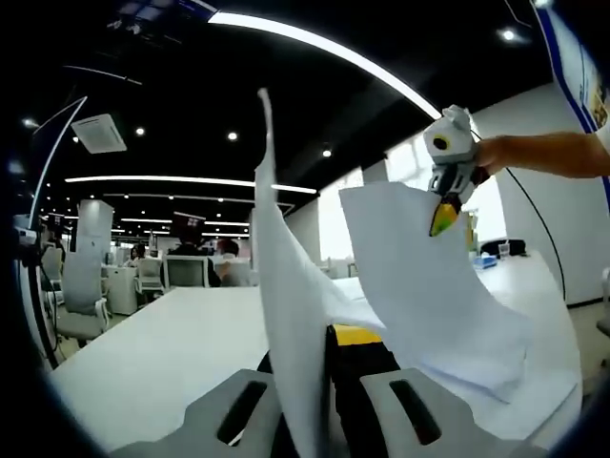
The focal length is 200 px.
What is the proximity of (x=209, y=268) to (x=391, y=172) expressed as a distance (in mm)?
3046

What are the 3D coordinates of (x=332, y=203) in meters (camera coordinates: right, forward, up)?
(0.189, 4.732, 0.615)

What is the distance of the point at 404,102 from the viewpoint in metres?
2.287

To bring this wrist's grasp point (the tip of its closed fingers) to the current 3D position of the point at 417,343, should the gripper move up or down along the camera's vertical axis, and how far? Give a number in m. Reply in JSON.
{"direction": "down", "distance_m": 0.082}

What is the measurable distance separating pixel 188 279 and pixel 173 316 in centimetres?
160.5

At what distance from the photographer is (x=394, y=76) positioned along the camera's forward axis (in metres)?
1.470

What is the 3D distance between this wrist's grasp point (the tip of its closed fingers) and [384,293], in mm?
108

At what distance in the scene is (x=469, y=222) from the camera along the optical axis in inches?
54.14

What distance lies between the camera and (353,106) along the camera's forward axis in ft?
8.103

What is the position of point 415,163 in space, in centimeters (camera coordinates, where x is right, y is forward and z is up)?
(140.7, 277.5, 102.2)

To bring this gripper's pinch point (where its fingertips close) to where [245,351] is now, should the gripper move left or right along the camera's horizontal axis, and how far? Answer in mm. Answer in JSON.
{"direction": "left", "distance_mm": 106}

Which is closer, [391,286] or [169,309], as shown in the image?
[391,286]

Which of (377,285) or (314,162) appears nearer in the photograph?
(377,285)

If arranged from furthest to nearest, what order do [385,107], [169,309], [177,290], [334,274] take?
[334,274] → [385,107] → [177,290] → [169,309]

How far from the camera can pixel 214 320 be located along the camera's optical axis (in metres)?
0.359

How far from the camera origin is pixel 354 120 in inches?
109.54

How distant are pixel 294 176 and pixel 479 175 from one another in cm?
453.0

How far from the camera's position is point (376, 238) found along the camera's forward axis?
0.702 ft

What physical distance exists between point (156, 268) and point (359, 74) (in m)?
4.099

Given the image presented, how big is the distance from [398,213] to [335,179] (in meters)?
4.585

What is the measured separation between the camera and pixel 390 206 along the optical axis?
8.73 inches

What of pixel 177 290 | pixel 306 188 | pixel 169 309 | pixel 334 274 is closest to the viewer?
pixel 169 309

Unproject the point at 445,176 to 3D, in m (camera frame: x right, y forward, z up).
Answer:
(0.188, 0.263, 0.083)

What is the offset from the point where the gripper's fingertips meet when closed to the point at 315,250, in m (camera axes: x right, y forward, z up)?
(-0.210, 5.107, -0.487)

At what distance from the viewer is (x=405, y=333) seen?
19.6 centimetres

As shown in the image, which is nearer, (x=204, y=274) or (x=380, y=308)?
(x=380, y=308)

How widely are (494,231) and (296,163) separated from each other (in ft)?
12.104
